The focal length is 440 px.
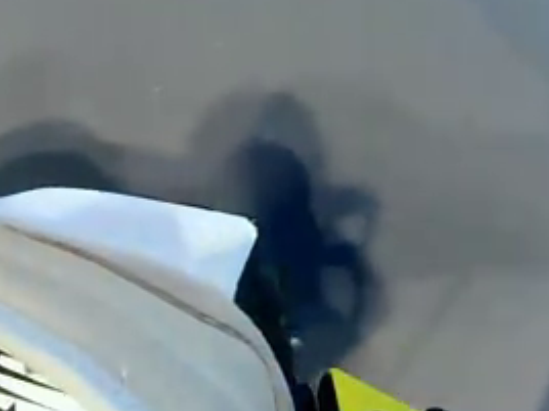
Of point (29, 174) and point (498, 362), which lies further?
point (498, 362)

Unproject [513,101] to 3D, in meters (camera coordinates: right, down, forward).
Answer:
(0.216, -0.095, 0.343)

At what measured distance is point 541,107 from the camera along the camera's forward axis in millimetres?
344

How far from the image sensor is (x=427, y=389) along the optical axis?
1.174 ft

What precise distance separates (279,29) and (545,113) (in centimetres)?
25.8

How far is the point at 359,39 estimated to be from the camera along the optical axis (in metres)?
0.34

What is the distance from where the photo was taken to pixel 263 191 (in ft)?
1.12

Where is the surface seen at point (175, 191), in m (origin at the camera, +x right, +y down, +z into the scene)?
(-0.079, -0.011, 0.340)

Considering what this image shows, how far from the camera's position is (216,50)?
13.08 inches

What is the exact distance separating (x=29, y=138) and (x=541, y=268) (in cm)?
48.3

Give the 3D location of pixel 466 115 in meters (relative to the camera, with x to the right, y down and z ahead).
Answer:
(0.164, -0.078, 0.342)

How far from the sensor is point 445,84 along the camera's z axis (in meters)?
0.34

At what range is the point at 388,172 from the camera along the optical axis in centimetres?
34.4

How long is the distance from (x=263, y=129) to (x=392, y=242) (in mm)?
139

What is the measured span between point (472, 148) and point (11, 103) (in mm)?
408

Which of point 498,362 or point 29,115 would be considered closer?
point 29,115

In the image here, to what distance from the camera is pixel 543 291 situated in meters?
0.36

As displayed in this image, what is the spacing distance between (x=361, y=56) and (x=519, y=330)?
0.29 metres

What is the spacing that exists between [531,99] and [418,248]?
0.18m

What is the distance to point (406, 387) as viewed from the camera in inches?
14.05
